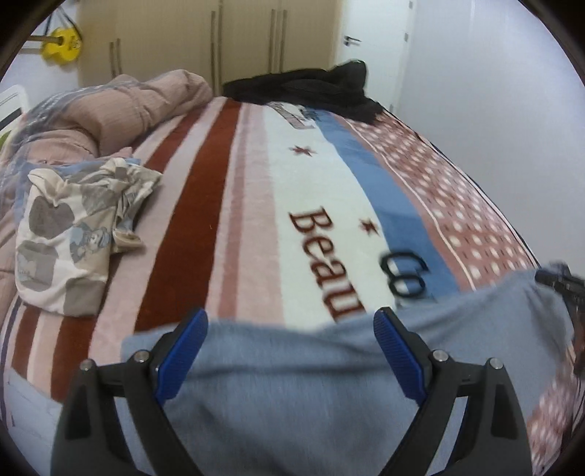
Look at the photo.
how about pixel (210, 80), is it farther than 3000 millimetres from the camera No.
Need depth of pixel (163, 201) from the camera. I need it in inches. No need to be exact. 12 inches.
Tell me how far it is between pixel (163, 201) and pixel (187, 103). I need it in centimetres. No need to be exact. 57 centimetres.
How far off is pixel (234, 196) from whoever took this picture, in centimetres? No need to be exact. 31 centimetres.
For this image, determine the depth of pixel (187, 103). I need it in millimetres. 617 millimetres.
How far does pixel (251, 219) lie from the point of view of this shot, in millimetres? 284 millimetres.
